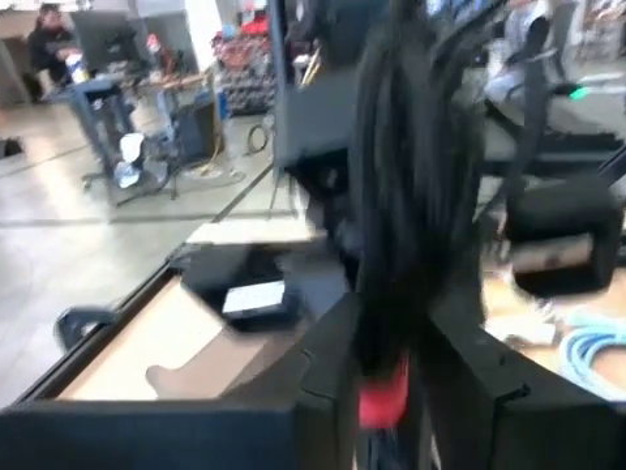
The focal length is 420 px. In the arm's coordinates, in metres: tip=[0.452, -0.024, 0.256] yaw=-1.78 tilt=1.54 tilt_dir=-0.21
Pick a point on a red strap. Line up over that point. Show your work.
Red strap: pixel (382, 394)
Where the gripper would land: (389, 312)
Error right in the image: about -0.003 m
Error up in the image: about -0.001 m
Image right, in the arm's axes = (cos(yaw), sin(yaw)) = (cos(-1.78), sin(-1.78)) = (-0.208, -0.978)
Image up, in the arm's axes = (-sin(yaw), cos(yaw)) = (0.978, -0.208)
Move = error right * image right + error up * image up = -0.003 * (-0.208, -0.978) + (-0.001) * (0.978, -0.208) = (0.000, 0.003) m
New position = tip + move = (0.452, -0.024) + (0.000, 0.003) = (0.452, -0.021) m
Distance to move = sqrt(0.000^2 + 0.003^2) = 0.003 m
Lined up to begin with (within 0.02 m)? 0.003 < 0.02, so yes
